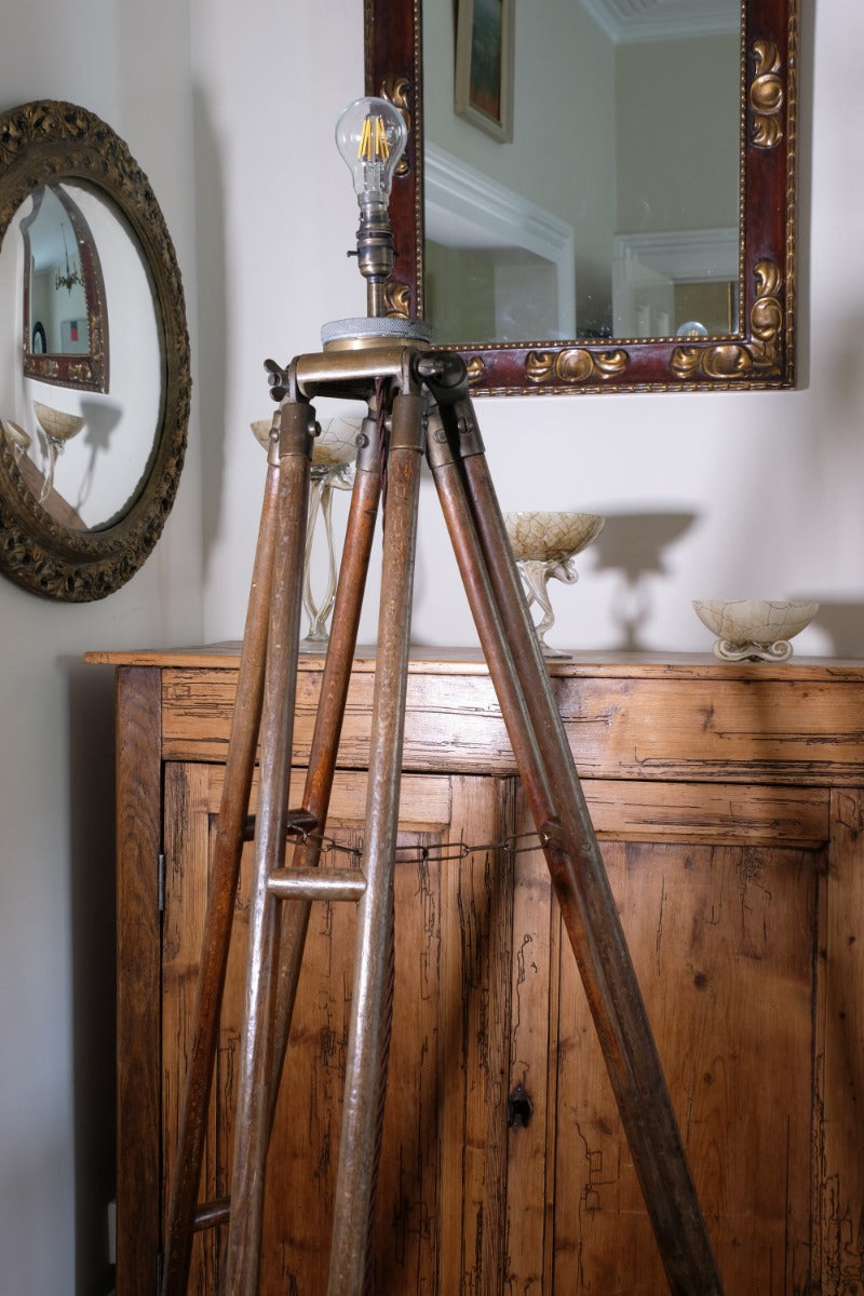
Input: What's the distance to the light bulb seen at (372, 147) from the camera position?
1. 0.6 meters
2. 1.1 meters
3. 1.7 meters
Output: 3. 1.7 meters
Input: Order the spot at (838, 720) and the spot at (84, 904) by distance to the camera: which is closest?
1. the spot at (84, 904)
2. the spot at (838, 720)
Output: 2. the spot at (838, 720)
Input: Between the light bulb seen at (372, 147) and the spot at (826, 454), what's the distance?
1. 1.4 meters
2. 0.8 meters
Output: 2. 0.8 meters
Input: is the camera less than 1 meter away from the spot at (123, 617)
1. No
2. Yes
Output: 1. No
